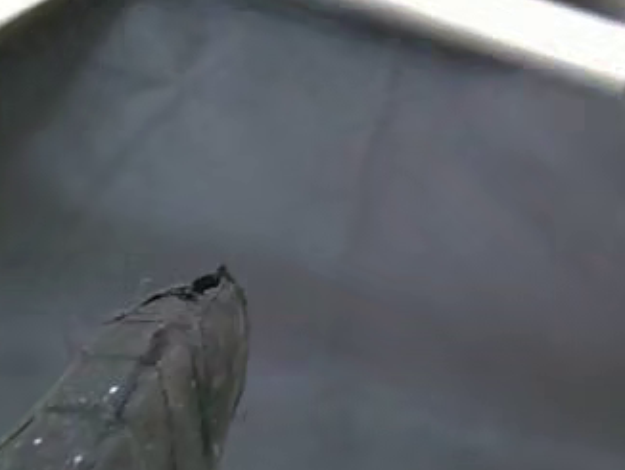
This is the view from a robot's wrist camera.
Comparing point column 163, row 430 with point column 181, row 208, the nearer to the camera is point column 163, row 430.
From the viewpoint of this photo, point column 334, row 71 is 20.0 in away.
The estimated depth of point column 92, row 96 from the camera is 17.3 in.
